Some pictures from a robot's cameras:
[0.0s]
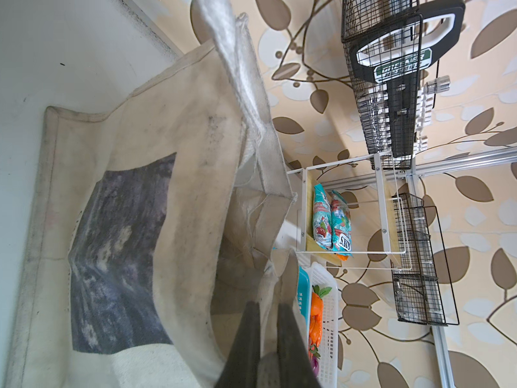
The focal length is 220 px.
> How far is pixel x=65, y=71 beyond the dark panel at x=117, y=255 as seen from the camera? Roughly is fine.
The range offset of pixel x=65, y=71 beyond the dark panel at x=117, y=255 is 134 mm.
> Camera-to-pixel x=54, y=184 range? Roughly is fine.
Pixel x=54, y=184 lies at roughly 289 mm from the camera.
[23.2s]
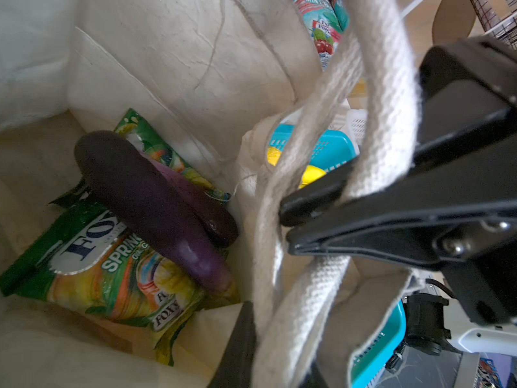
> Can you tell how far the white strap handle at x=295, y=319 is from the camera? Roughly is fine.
The white strap handle at x=295, y=319 appears at a camera distance of 67 mm.
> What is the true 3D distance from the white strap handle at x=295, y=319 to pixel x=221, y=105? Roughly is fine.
A straight line from the white strap handle at x=295, y=319 to pixel x=221, y=105 would be 171 mm long.
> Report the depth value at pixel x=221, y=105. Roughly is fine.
From the viewpoint of this photo, pixel x=221, y=105 is 191 mm away.
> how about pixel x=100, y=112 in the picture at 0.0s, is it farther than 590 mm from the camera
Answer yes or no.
No
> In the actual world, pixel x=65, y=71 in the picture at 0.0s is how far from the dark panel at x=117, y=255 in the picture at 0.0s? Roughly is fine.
A straight line from pixel x=65, y=71 in the picture at 0.0s to the dark panel at x=117, y=255 in the picture at 0.0s would be 289 mm long.
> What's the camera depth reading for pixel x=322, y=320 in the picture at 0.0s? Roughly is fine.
The estimated depth of pixel x=322, y=320 in the picture at 0.0s from the camera is 770 mm.
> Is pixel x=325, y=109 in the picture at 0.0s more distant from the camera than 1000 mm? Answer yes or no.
No
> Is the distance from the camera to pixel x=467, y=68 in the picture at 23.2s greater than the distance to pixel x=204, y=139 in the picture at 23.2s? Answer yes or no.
No
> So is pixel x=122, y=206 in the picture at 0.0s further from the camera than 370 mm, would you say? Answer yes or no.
No
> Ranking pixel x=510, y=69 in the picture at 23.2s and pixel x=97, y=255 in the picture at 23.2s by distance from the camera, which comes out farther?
Between pixel x=97, y=255 in the picture at 23.2s and pixel x=510, y=69 in the picture at 23.2s, the one that lies farther from the camera is pixel x=97, y=255 in the picture at 23.2s.
